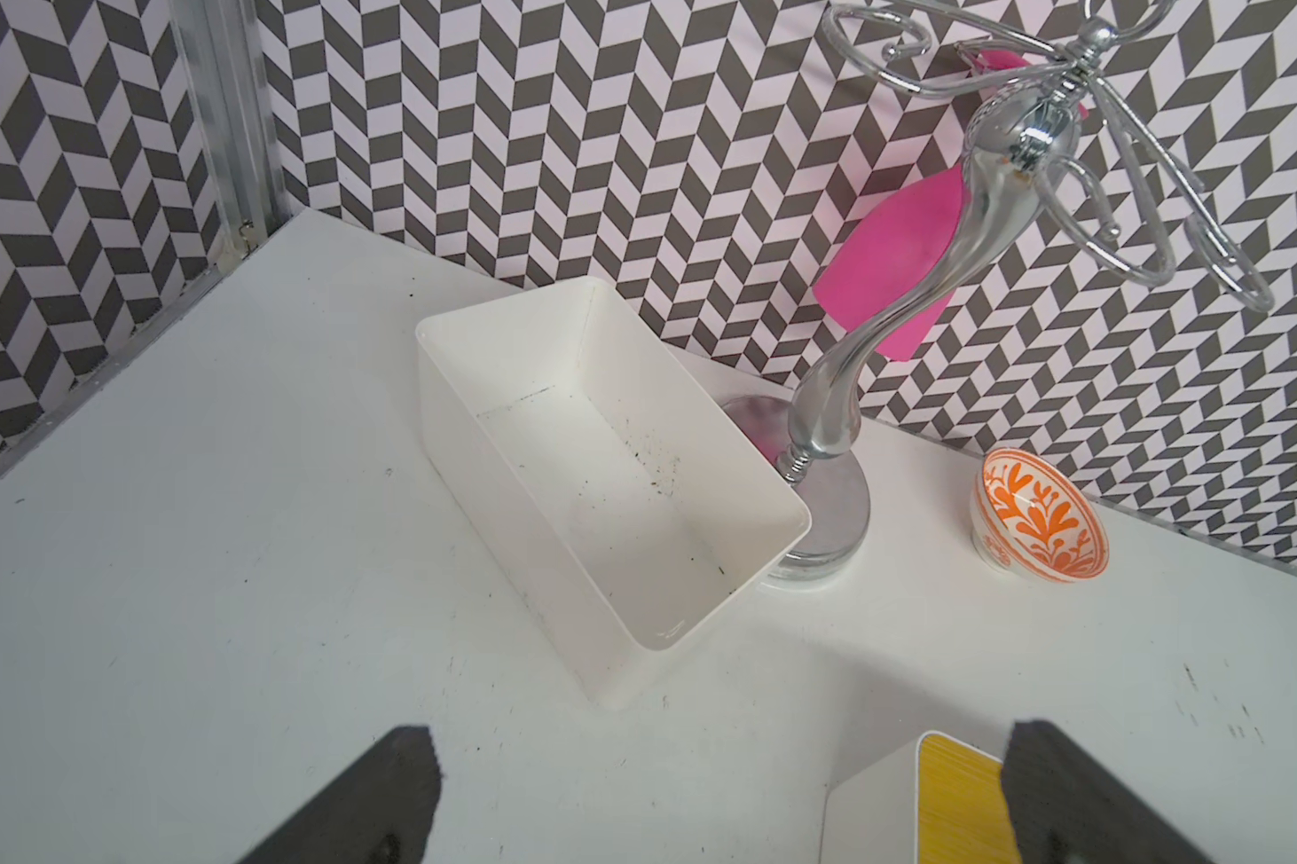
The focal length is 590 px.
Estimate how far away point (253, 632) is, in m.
0.301
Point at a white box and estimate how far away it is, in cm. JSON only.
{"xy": [626, 504], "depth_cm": 42.1}
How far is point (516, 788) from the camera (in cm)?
29.8
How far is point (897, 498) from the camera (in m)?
0.525
